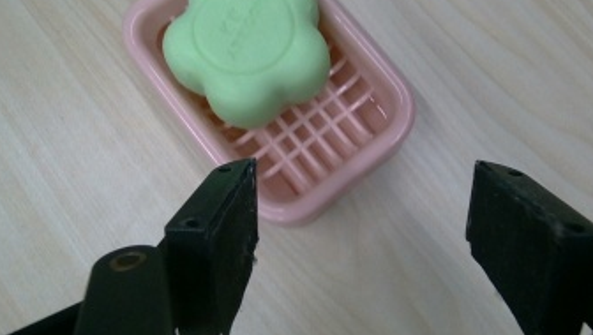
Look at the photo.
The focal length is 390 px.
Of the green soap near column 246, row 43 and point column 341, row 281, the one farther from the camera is point column 341, row 281.
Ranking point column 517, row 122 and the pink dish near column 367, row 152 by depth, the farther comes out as point column 517, row 122.
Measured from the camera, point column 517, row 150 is 18.2 cm away.
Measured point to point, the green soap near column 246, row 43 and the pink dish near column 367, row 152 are 6.5 cm apart.
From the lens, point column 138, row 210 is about 19.2 cm away.
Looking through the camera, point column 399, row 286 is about 17.8 cm away.
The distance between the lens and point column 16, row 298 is 19.0 cm.
